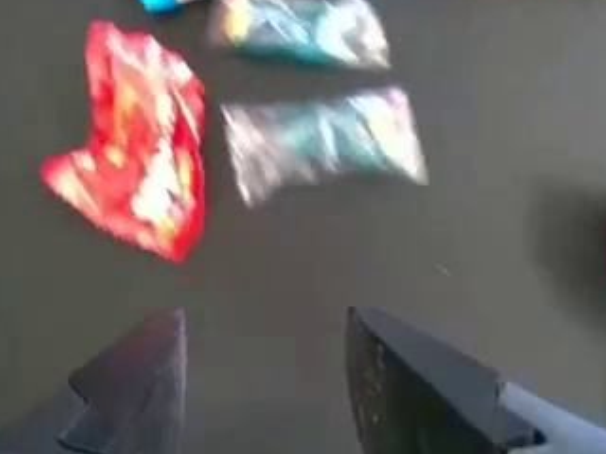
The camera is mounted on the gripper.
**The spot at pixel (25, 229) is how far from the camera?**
Depth: 24.3 centimetres.

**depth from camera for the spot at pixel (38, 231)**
Approximately 24.4 centimetres.

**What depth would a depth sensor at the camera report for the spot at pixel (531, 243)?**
Roughly 25.9 centimetres.

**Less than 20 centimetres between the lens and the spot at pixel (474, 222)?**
No

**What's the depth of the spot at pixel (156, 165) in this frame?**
Approximately 23.4 centimetres.

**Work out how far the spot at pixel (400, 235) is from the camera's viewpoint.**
About 25.5 centimetres from the camera.

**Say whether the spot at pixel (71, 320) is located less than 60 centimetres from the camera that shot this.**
Yes

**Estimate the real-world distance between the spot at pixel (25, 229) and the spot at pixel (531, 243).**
Close to 20.7 centimetres.

